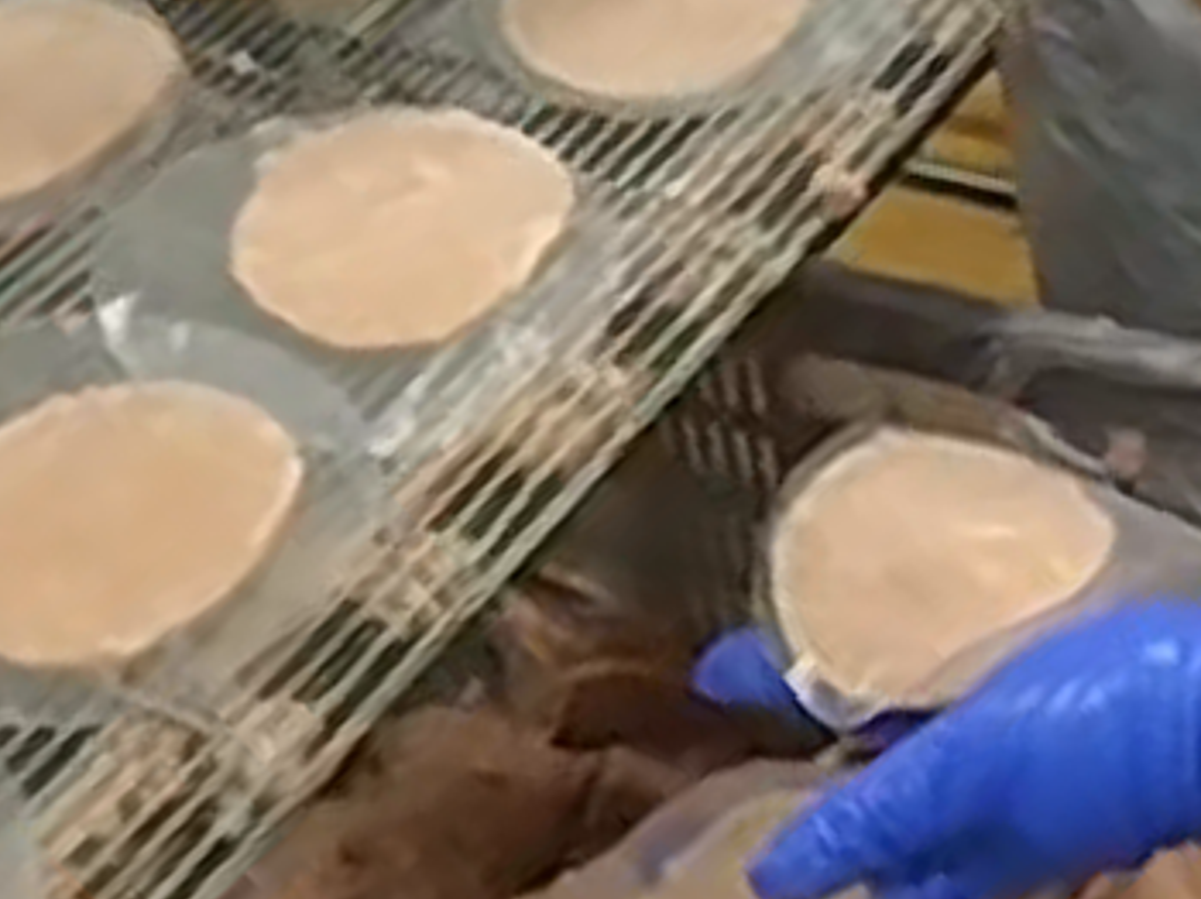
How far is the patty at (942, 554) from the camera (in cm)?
63.1
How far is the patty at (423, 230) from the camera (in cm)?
63.5
